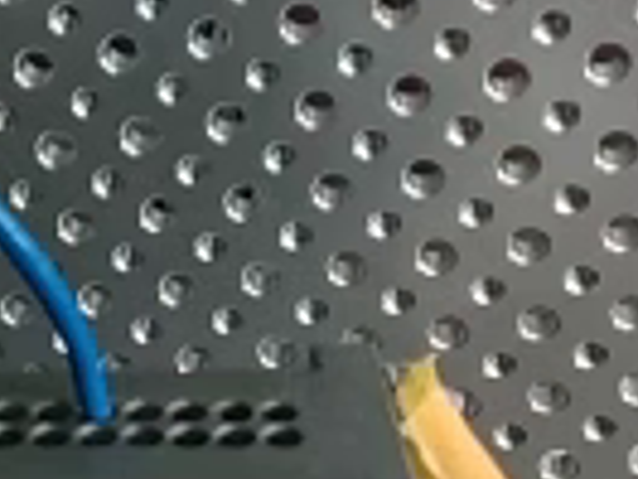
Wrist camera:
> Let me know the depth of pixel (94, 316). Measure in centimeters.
Around 34.6 cm
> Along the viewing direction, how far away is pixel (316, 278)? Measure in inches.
Around 13.4 in
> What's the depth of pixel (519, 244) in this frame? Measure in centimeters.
Around 33.8 cm
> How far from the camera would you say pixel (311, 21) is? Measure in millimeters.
Around 316 mm
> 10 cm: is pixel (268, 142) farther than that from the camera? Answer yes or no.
Yes
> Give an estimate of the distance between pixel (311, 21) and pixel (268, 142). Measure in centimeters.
Around 2.8 cm
